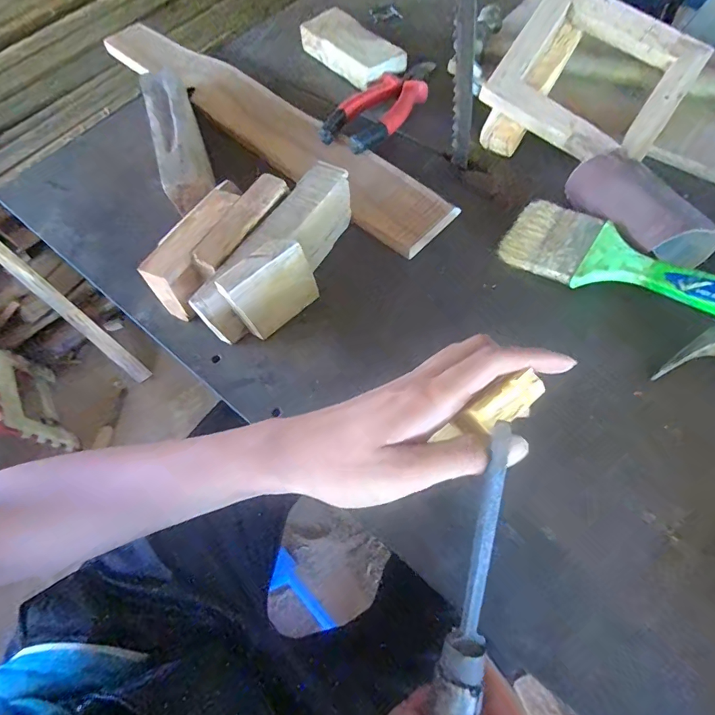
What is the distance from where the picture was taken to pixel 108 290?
0.40 m

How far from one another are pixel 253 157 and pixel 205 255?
20.1 cm

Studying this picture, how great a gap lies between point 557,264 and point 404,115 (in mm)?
234

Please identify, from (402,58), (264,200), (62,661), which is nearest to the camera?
(264,200)

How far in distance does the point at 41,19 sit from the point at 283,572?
1.43 metres

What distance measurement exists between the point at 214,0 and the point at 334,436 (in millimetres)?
1683

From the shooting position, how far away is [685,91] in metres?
0.40

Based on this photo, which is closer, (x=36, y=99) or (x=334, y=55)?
(x=334, y=55)

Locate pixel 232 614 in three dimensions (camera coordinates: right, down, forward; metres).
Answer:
(-0.122, 0.252, 0.431)

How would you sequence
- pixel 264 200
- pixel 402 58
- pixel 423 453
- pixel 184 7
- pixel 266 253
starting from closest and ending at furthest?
pixel 423 453 < pixel 266 253 < pixel 264 200 < pixel 402 58 < pixel 184 7

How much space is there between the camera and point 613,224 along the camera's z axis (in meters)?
0.35

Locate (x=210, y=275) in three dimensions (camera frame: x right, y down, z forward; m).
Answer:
(-0.106, -0.059, 0.318)

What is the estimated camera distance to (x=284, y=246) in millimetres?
310

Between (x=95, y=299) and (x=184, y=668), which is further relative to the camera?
(x=95, y=299)

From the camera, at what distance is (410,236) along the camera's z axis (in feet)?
1.25

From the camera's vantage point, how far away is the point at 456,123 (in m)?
0.40

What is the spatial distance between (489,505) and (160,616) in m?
0.36

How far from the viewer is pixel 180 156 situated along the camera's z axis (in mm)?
402

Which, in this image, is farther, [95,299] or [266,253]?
[95,299]

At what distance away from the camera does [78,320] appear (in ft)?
3.67

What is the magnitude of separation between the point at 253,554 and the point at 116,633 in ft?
0.44

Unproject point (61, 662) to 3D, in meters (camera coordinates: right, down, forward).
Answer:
(-0.257, 0.265, 0.383)

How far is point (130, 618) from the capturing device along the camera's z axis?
41.1 centimetres
